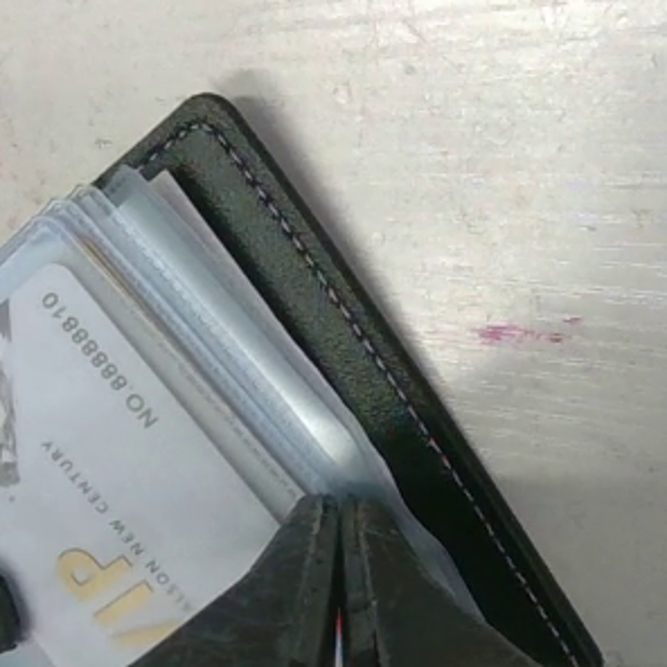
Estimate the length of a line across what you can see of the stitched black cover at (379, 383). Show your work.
Real size ≈ 8.8 cm
Edge pixels: (153, 131), (557, 582)
Size in pixels = √((557 - 153)² + (582 - 131)²) = 605 px
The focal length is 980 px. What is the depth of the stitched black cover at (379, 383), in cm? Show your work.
Distance from the camera = focal length × real size / size in pixels = 980 × 8.8 / 605 = 14.3 cm
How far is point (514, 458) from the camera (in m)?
0.14
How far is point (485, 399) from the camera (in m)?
0.14
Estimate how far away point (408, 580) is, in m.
0.10
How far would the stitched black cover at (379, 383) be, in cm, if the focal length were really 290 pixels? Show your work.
Distance from the camera = focal length × real size / size in pixels = 290 × 8.8 / 605 = 4.2 cm
